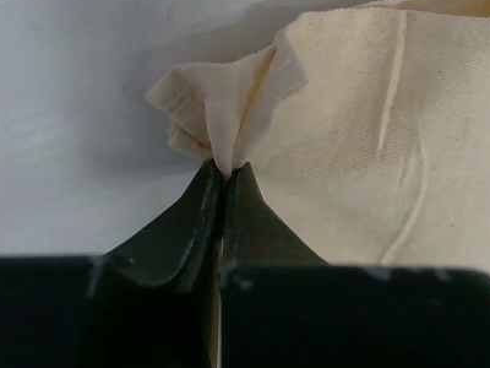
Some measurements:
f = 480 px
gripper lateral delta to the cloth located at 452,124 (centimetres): 7.6 right
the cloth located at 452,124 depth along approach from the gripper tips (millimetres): 23
